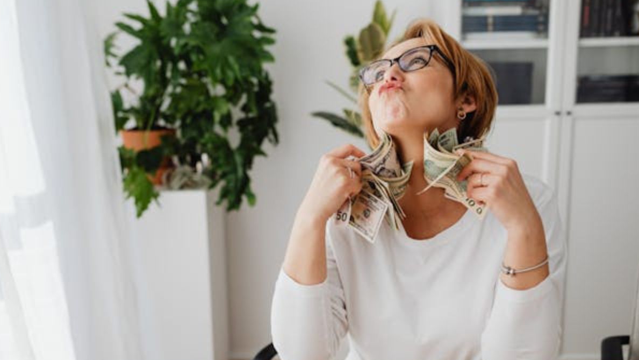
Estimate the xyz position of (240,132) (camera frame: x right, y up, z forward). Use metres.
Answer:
(-0.37, 0.22, 2.85)

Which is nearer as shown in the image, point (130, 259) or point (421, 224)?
point (421, 224)

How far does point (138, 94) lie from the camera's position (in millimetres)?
3009

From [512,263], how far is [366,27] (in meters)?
1.74

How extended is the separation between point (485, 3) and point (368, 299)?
1.79m

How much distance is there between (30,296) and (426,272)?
112 cm

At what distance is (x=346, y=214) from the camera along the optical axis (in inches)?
52.3

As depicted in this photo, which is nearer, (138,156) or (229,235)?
(138,156)

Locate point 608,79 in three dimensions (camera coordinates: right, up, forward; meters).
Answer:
(1.30, 0.45, 2.77)

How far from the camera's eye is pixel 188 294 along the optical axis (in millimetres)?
2817

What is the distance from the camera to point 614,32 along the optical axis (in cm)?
273

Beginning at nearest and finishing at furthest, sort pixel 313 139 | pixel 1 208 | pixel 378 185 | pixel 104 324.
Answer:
pixel 378 185 < pixel 1 208 < pixel 104 324 < pixel 313 139

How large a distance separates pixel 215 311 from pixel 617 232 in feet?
6.30

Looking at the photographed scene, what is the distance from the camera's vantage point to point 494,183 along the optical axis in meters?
1.20

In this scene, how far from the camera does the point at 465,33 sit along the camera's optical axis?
9.00 feet

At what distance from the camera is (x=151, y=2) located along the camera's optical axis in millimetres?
2544

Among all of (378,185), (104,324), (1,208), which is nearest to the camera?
(378,185)

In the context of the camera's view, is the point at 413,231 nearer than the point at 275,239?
Yes

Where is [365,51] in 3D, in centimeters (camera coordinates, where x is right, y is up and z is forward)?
(20, 57, 270)

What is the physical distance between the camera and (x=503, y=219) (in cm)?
121

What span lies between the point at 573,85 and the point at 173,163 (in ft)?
6.06

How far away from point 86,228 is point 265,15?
1.45 meters

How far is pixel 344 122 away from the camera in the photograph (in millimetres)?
2777
